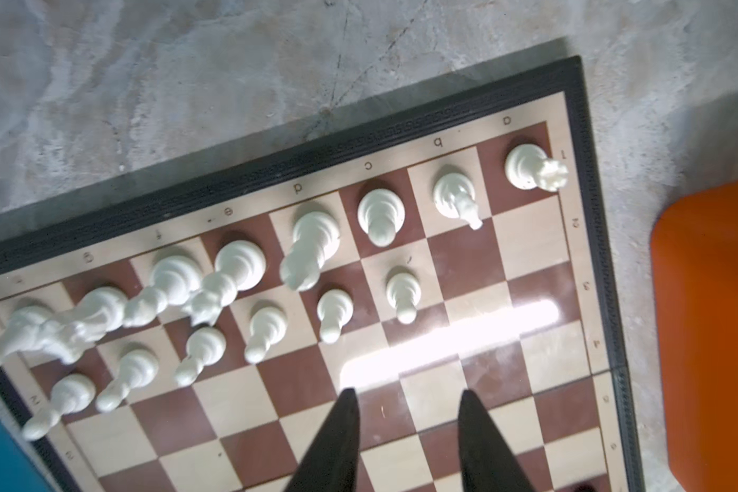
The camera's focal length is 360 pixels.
the board at (462, 254) separation from fingertips: 8.0cm.
